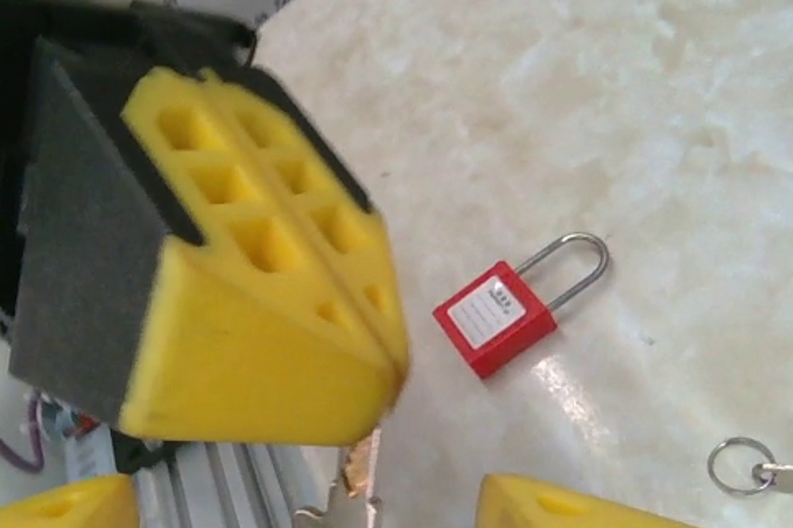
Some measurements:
Which side of the padlock do I put my fingers on to slide it closer to the gripper, left or right, in the camera view?
Answer: right
Which direction in the camera image, left or right, would you advise sending the gripper so it ends up nearer the padlock?
Answer: right
